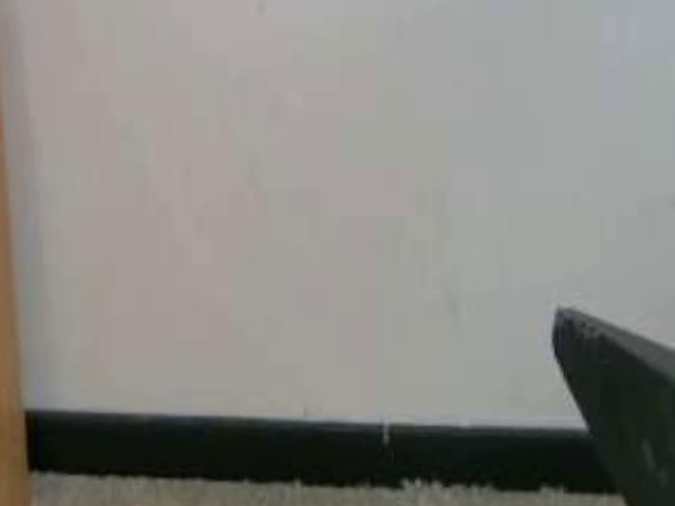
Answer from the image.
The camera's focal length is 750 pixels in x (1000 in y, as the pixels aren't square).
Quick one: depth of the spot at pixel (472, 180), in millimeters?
763
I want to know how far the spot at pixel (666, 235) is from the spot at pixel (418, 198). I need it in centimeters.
25.2
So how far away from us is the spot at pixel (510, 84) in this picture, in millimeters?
739
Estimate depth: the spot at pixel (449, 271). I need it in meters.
0.792
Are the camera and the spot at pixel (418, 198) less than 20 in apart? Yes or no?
No
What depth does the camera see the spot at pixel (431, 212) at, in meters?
0.767
